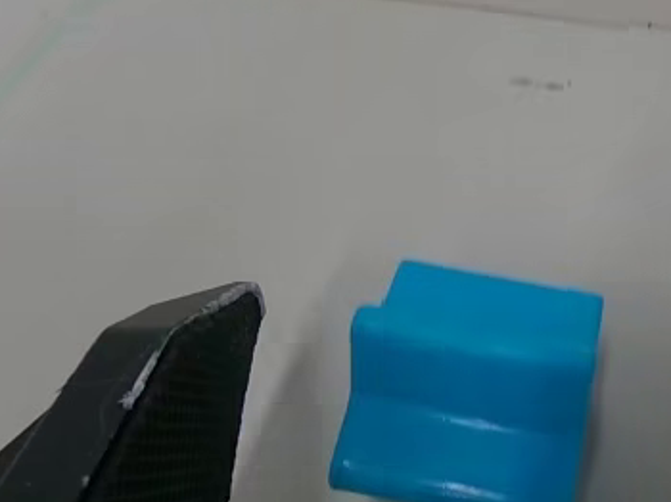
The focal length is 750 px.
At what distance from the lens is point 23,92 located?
0.582ft

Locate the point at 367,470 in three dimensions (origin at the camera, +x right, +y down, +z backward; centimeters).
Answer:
(0.4, 2.6, -9.1)

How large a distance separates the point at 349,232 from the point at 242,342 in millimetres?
46

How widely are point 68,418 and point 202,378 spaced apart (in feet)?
0.053

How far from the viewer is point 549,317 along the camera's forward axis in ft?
0.303

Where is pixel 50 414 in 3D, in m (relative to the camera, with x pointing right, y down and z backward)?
(-0.024, 0.014, -0.068)

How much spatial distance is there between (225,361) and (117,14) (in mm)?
133

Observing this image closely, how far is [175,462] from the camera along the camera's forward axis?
74 millimetres

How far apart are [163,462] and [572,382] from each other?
4.6 cm

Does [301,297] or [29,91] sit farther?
[29,91]

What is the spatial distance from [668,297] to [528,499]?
47mm

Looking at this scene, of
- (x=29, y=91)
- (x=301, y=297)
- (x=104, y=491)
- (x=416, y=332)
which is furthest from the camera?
(x=29, y=91)

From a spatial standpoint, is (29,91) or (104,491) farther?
(29,91)

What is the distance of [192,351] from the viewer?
7.9cm

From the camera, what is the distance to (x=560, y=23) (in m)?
0.164

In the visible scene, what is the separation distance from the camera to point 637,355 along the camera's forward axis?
10.9 cm

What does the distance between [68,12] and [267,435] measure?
0.133m

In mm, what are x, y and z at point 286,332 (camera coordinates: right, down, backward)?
(-7, 13, -122)

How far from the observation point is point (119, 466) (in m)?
0.064

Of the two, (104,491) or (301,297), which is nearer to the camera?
(104,491)

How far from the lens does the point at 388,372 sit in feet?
0.306

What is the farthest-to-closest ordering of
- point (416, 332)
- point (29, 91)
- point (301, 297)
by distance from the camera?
point (29, 91) → point (301, 297) → point (416, 332)

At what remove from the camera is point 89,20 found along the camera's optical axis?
0.631 ft
